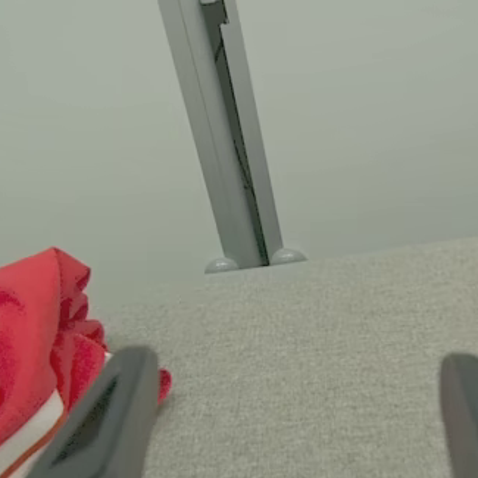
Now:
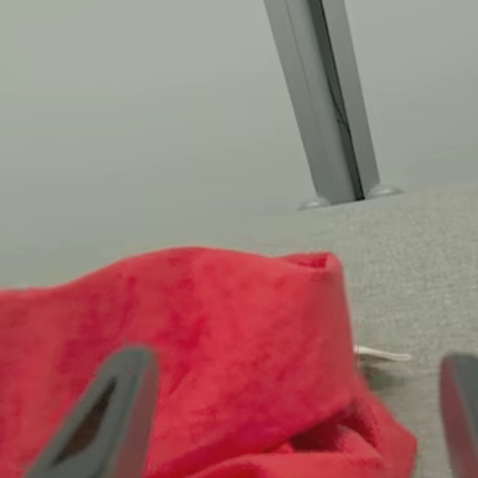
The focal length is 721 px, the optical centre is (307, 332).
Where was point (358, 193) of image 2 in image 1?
[263, 256]
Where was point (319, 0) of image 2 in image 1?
[229, 81]
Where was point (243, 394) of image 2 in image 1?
hidden
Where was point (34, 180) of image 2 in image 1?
out of view
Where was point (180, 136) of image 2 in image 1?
[94, 196]
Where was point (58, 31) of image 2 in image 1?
out of view
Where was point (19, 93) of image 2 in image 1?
out of view
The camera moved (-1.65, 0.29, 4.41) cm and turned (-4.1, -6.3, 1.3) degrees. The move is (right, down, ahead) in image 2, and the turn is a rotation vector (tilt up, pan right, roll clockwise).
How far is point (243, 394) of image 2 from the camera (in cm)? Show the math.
Match in image 1: hidden, so can't triangulate
Depth: about 17.5 cm
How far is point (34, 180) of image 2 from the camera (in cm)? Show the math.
Match in image 1: out of view, so can't triangulate
Depth: about 73.3 cm
